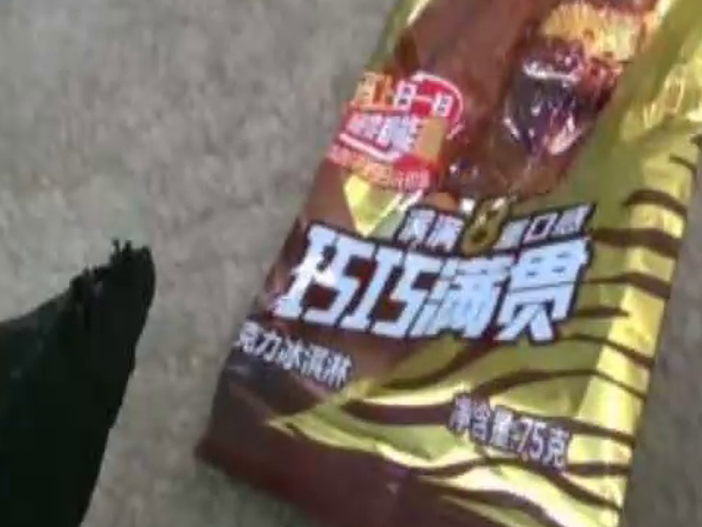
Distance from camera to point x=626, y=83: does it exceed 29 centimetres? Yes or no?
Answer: no
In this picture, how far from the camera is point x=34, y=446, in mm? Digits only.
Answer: 89
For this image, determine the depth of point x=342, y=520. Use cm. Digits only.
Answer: 12.0
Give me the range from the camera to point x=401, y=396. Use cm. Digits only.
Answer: 12.3
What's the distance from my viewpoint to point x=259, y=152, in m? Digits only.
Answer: 0.164
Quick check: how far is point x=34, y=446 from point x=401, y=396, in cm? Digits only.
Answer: 5.8
